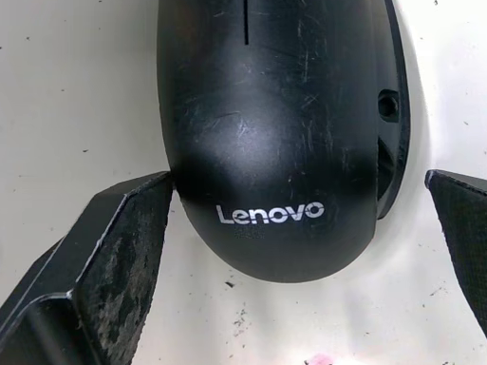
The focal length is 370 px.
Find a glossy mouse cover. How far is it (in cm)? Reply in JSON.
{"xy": [282, 72], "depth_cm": 8.9}
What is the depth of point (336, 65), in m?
0.09
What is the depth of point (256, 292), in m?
0.12
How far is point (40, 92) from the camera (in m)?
0.12
